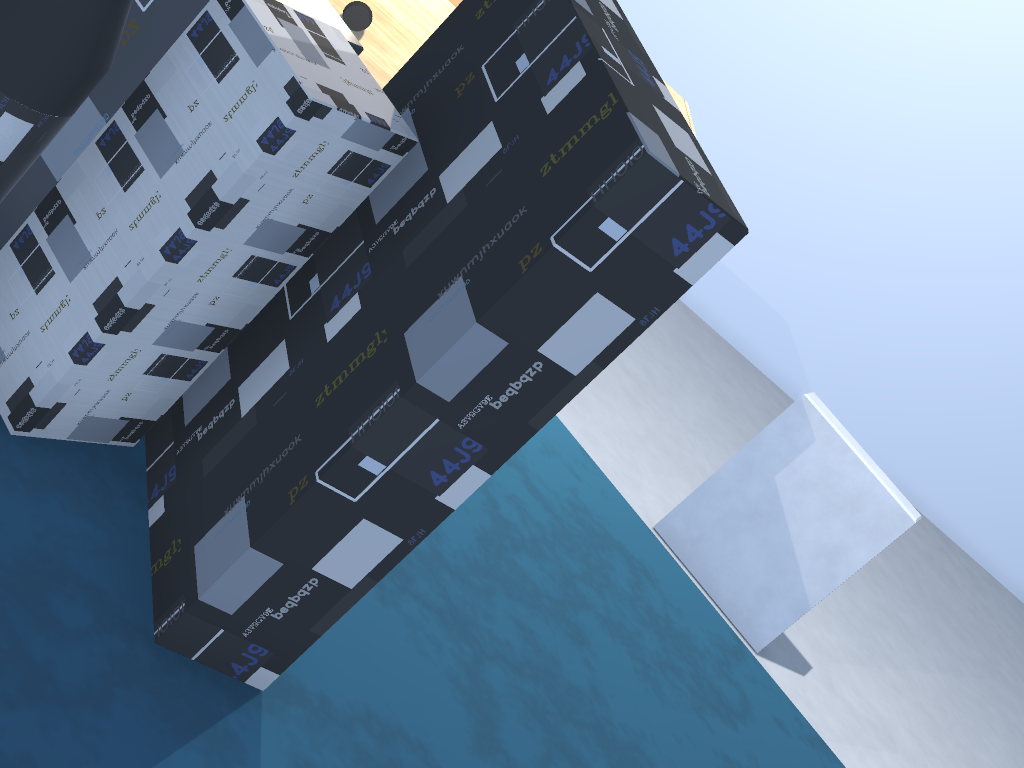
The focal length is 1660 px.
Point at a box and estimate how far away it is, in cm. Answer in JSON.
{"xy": [429, 327], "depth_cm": 61.1}
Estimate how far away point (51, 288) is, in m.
0.68
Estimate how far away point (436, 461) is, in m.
0.62
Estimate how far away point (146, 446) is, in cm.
74.6
